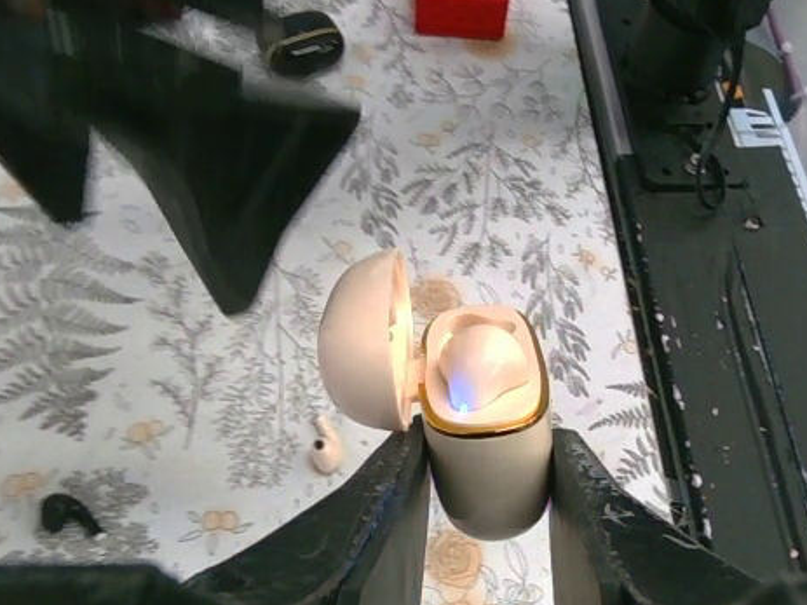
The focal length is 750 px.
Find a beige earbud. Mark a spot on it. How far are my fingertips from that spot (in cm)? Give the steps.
Where the fingertips would meet: pixel (487, 446), depth ≈ 14.9 cm
Beige earbud: pixel (328, 452), depth ≈ 37.3 cm
Ahead = object depth - fingertip depth = 37.3 - 14.9 = 22.4 cm
Right of the fingertips ≈ -8.2 cm
Down from the fingertips ≈ 3.2 cm
Distance = √(ahead² + right² + down²) = √(22.4² + (-8.2)² + 3.2²) = 24.1 cm
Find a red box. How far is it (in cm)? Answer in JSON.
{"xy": [455, 11], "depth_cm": 51.6}
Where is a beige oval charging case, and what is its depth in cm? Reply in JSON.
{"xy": [379, 370], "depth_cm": 11.9}
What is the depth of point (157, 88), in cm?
15.9
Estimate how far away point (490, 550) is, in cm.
37.2
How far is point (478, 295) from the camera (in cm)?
43.8
